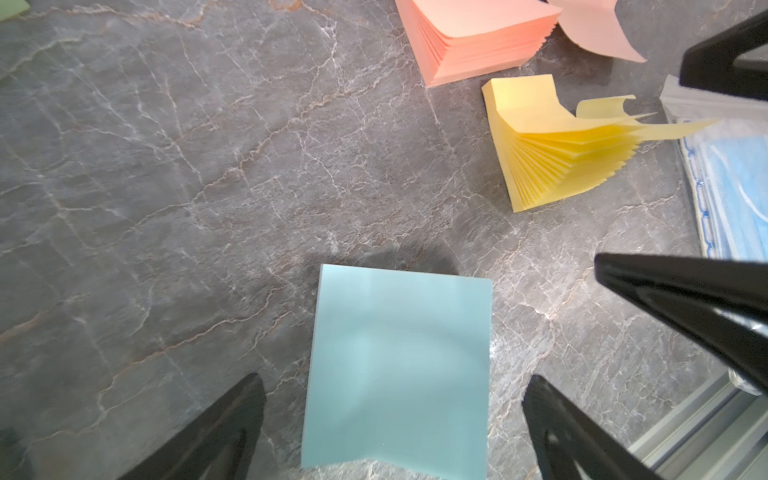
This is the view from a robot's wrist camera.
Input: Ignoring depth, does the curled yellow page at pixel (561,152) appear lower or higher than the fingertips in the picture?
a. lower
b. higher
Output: b
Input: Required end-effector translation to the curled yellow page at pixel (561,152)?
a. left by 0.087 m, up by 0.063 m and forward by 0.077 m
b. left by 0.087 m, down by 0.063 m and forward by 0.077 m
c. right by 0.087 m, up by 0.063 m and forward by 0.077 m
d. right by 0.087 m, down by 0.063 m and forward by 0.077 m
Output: c
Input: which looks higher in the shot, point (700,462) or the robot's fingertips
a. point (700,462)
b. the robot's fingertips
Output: b
